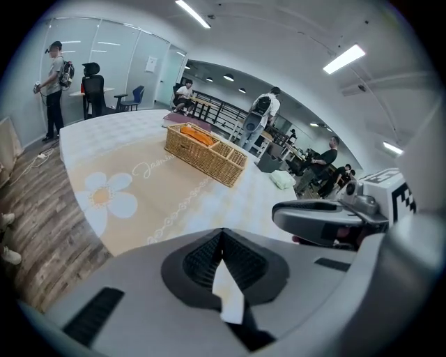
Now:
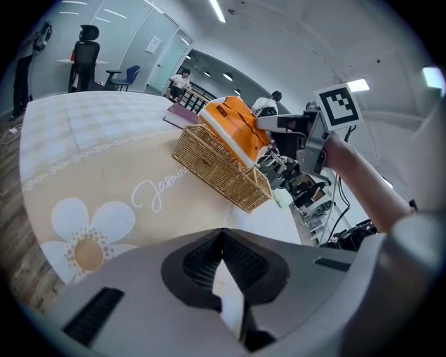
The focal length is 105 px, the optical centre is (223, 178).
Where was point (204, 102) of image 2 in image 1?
[209, 106]
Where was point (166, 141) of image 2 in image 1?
[162, 140]
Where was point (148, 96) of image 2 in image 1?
[151, 111]
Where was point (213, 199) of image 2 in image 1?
[192, 174]
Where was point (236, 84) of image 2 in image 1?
[239, 83]
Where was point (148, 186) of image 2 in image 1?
[144, 165]
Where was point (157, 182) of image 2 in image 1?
[150, 163]
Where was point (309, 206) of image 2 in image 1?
[334, 196]
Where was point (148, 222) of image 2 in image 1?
[139, 182]
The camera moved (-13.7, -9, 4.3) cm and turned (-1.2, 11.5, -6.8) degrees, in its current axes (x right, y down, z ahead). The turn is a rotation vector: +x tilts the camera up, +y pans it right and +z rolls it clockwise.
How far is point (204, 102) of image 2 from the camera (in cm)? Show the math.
Match in image 1: (209, 106)
Lens distortion: too large to triangulate
Depth ~ 264.5 cm
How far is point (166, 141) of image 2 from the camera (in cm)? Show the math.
Match in image 1: (162, 140)
Lens distortion: too large to triangulate
Depth ~ 29.7 cm
